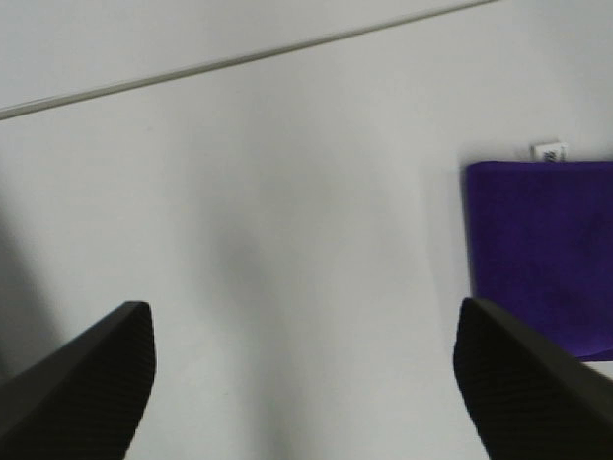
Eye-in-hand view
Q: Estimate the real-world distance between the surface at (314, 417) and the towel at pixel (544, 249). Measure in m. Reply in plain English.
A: That's roughly 0.206 m.
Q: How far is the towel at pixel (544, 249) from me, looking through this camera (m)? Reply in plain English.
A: 0.362 m.
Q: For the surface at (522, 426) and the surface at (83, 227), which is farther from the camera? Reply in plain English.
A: That would be the surface at (83, 227).
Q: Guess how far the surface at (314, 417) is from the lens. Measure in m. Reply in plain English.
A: 0.352 m from the camera.
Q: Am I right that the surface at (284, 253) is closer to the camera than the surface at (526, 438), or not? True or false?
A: false
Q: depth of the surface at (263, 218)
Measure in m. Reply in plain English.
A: Looks like 0.358 m.
